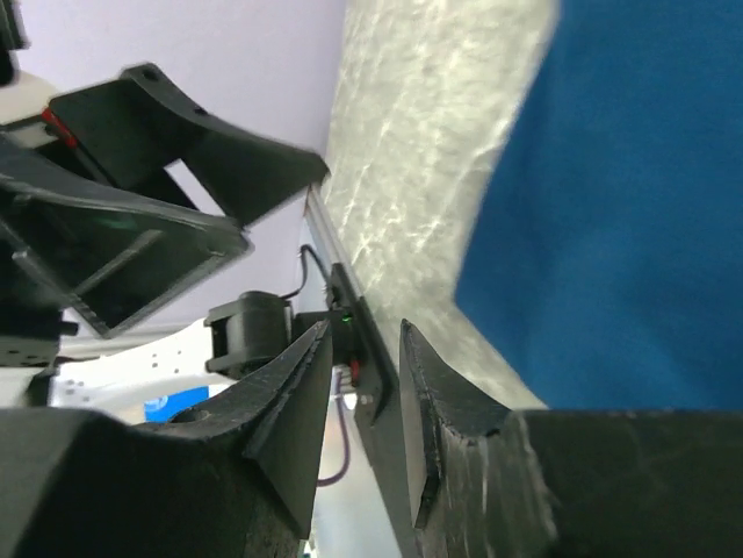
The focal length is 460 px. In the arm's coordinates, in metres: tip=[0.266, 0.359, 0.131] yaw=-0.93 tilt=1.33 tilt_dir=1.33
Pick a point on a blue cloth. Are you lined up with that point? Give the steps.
Blue cloth: pixel (601, 276)
Where the gripper would land, going straight down: (593, 320)
Offset right in the image ≈ 0.004 m
Offset up in the image ≈ 0.018 m
Image right, in the arm's axes = (cos(yaw), sin(yaw)) = (cos(-0.93), sin(-0.93)) = (0.598, -0.802)
Image up, in the arm's axes = (-sin(yaw), cos(yaw)) = (0.802, 0.598)
Move = offset right × image right + offset up × image up = 0.004 × (0.598, -0.802) + 0.018 × (0.802, 0.598) = (0.017, 0.008) m
Target = tip + move = (0.266, 0.359) + (0.017, 0.008) = (0.283, 0.367) m
Length of the move = √(0.017² + 0.008²) = 0.019 m
Lined up (within 0.02 m)? 0.019 < 0.02, so yes
